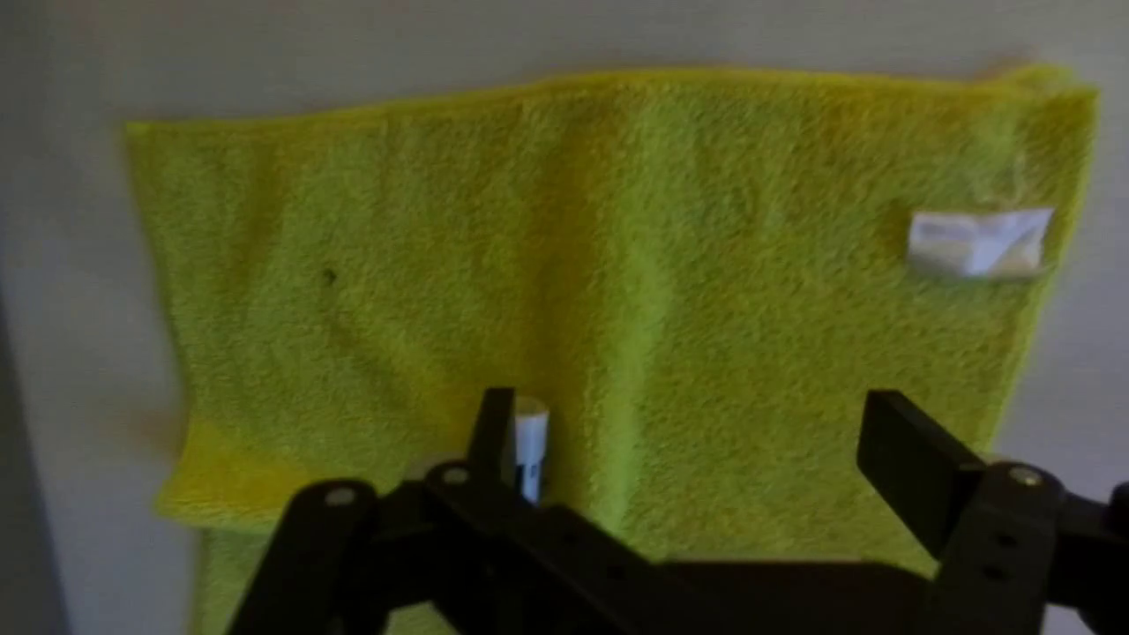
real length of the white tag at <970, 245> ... 3.7 centimeters
